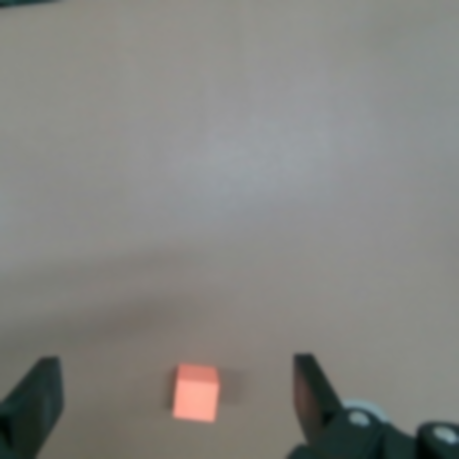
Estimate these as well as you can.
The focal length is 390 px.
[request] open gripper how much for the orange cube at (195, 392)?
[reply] Around 6.6 centimeters.
